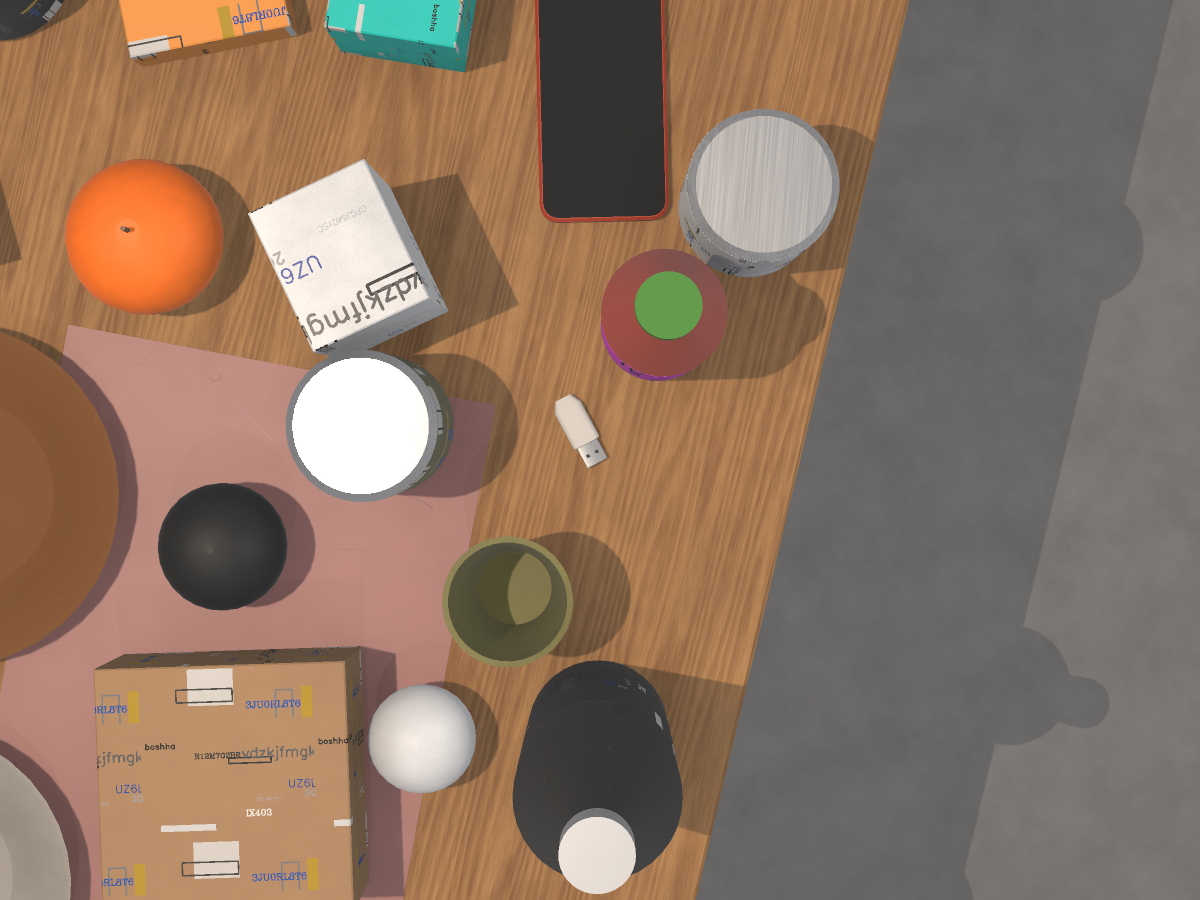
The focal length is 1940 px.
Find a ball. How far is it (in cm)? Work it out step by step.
Location: (421, 738)
Edges: (381, 774), (462, 703)
Apparent size = sqrt((462 - 381)^2 + (774 - 703)^2) = 108 px
True size ≈ 5.5 cm
Distance = focal length * true size / apparent size = 1940 * 5.5 / 108 = 98.8 cm
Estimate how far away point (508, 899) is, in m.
1.052
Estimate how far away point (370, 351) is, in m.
0.940
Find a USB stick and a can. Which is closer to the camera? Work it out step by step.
USB stick: pixel (579, 429), depth ≈ 104.1 cm
Can: pixel (368, 425), depth ≈ 93.7 cm
Compare the depths: 93.7 < 104.1
Closer to the camera: can
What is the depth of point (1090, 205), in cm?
194.3
